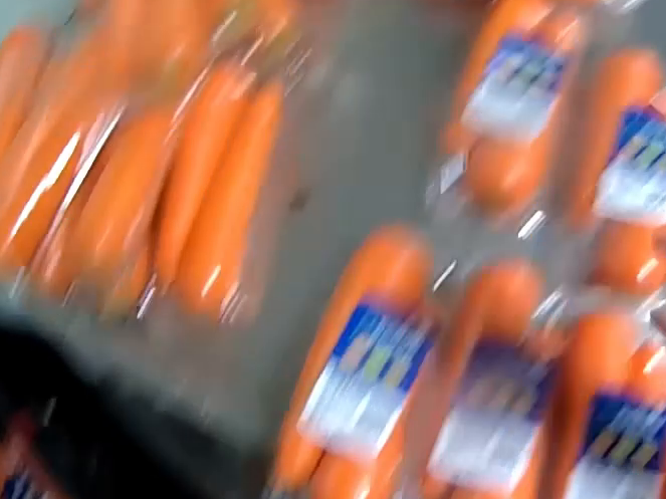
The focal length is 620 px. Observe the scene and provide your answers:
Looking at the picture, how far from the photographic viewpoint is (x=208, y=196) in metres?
0.522

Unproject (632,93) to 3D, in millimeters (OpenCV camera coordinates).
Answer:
(241, -139, 466)

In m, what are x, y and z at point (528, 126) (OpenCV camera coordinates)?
(0.148, -0.099, 0.464)

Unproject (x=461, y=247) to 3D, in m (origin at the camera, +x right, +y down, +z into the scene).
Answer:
(0.100, -0.002, 0.477)

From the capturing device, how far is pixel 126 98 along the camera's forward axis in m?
0.460

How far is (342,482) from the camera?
390 mm

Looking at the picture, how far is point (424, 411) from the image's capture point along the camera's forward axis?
41.4 cm

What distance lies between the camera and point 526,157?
1.522 ft

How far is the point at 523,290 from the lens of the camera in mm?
440

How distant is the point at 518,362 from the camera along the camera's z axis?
0.405 meters

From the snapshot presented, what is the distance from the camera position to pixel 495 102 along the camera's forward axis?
46.7 cm

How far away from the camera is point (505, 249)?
1.550 ft
